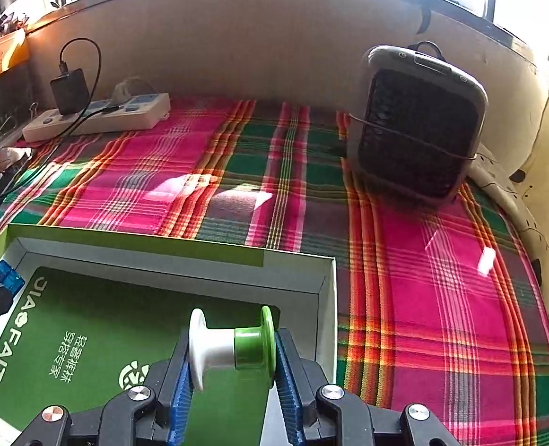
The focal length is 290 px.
- Distance of the point at 56,364 from the lens, in metres? No need to be exact.
- 0.12 m
- Estimate the distance from the camera to the point at 290,90. In metres, please. No need to be exact.
- 0.40 m
- Which of the point at 180,356 and the point at 30,138 is at the front, depth-wise?
- the point at 180,356
- In this photo, does the point at 432,92 lie less than 0.5 m from the point the shot was taken from? Write 1 for yes and 0 for no.
- 1
